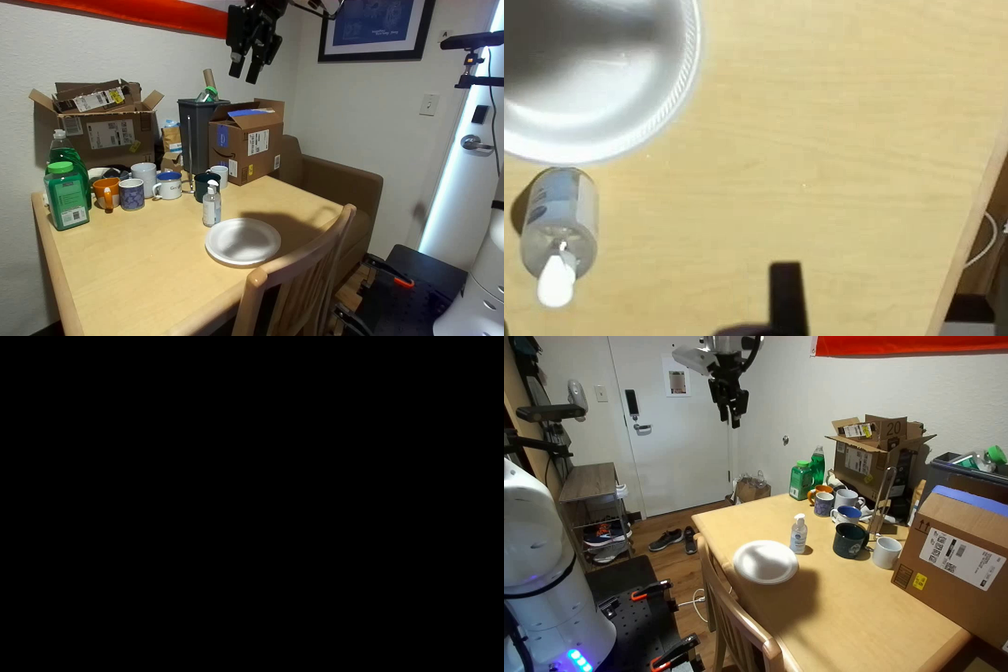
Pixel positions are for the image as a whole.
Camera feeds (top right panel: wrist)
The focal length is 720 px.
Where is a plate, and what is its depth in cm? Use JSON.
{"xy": [554, 28], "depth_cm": 56.4}
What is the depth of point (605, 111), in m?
0.602
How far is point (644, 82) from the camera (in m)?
0.598
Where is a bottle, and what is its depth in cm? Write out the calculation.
Position in the image: (558, 208)
Edges: (521, 237), (595, 237)
Apparent span = 595 - 521 = 74 px
True span ≈ 5.5 cm
Depth = focal length * true span / apparent span = 720 * 5.5 / 74 = 53.5 cm
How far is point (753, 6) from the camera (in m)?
0.590
